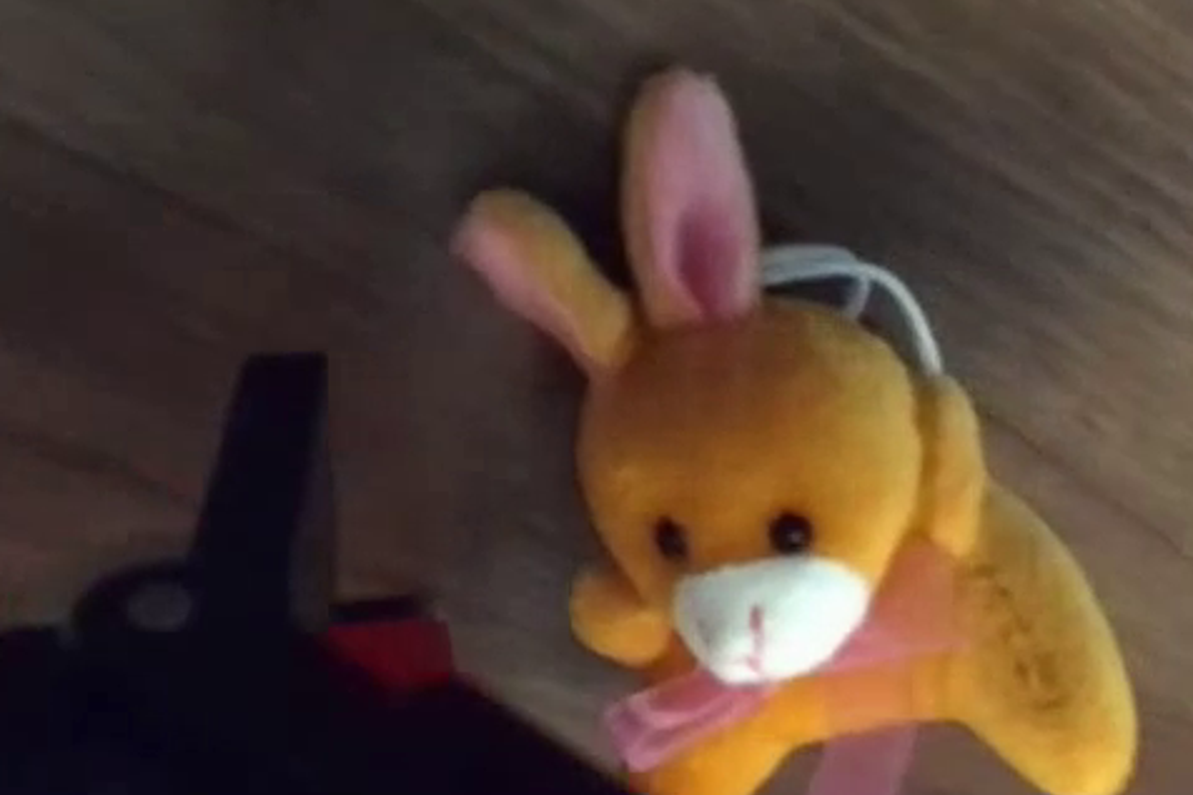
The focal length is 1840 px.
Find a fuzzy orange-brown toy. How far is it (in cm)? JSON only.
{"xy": [780, 457], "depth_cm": 17.8}
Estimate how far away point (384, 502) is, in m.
0.214
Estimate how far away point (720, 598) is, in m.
0.178
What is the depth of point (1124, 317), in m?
0.212
